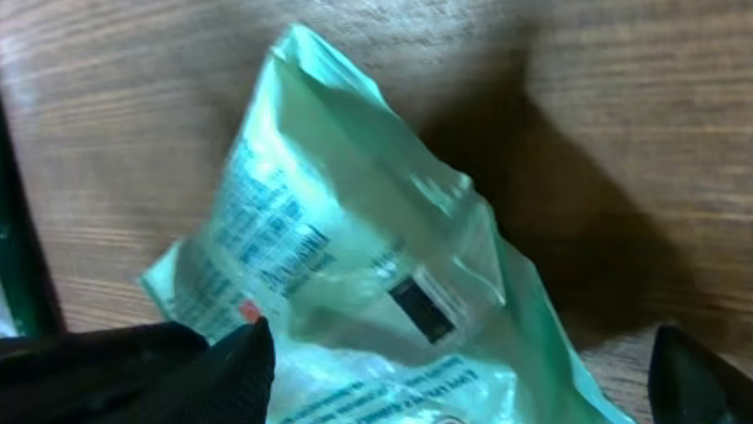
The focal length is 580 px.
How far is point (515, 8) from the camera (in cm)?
10.3
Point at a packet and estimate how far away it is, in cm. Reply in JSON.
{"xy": [349, 248], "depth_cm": 8.7}
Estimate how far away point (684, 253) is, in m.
0.099
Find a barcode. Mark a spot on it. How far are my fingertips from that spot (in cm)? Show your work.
Where the fingertips would meet: pixel (459, 353), depth ≈ 9.5 cm
Barcode: pixel (408, 294), depth ≈ 8.5 cm
Ahead = object depth - fingertip depth = 8.5 - 9.5 = -1.0 cm
Right of the fingertips ≈ -0.8 cm
Down from the fingertips ≈ -1.2 cm
Straight-line distance = sqrt(ahead^2 + right^2 + down^2) = sqrt((-1.0)^2 + (-0.8)^2 + (-1.2)^2) = 1.8 cm
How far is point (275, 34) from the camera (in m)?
0.133
